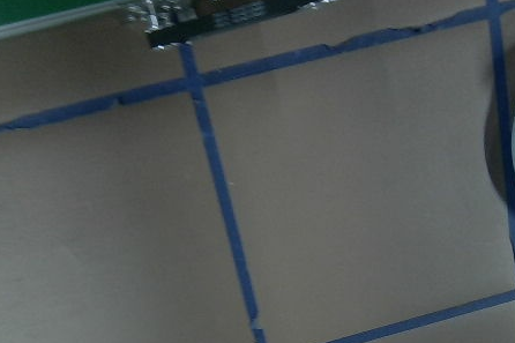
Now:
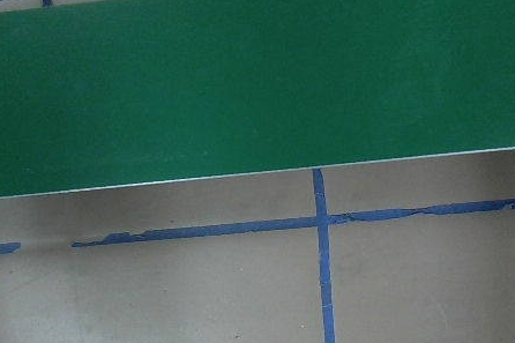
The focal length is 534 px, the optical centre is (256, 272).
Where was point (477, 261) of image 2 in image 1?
[98, 181]
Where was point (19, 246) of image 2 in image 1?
out of view
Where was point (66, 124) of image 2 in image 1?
out of view
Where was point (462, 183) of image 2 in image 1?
[48, 81]
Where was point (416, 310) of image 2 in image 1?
[39, 255]
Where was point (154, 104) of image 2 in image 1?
out of view
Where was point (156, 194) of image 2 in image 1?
out of view
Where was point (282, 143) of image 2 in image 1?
out of view
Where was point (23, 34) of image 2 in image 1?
out of view
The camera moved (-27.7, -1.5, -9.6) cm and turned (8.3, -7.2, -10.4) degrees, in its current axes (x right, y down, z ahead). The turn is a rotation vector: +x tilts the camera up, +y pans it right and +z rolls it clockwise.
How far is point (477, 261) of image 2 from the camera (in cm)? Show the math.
Same point in image 1: (98, 181)
Lens distortion: small
With the camera's turn undone = (98, 181) rotated by (-8.3, 7.2, 10.4) degrees = (182, 240)
Shift in x = 182 - 477 = -295 px
Pixels from centre = 182 - 256 = -74 px
Depth = (focal length × move right - pixels from centre × move ahead) / shift = (534 × (-27.7) - (-74) × (-9.6)) / (-295) = (-14791.8 - 710.4) / (-295) = -15502.2 / (-295) = 52.5 cm
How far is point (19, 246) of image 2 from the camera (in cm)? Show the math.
Same point in image 1: out of view, so can't triangulate
Depth by eye ≈ 53.8 cm
